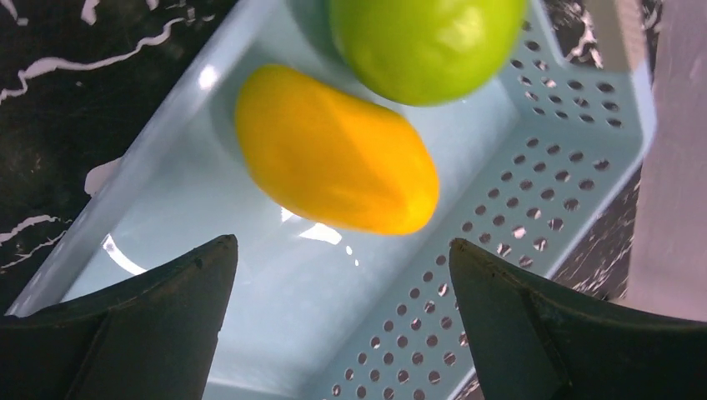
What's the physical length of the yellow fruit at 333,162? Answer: 10.1 cm
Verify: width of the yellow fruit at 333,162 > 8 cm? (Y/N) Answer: N
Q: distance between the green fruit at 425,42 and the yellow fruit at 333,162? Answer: 5.6 cm
